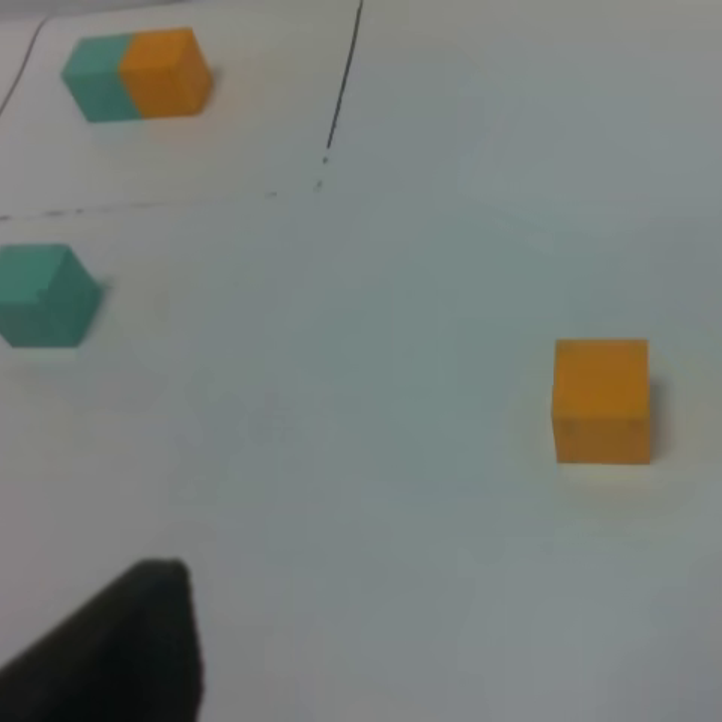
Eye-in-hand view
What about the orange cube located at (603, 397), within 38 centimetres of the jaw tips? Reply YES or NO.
YES.
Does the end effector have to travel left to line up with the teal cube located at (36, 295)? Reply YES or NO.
YES.
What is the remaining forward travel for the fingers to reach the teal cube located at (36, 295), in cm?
35.0
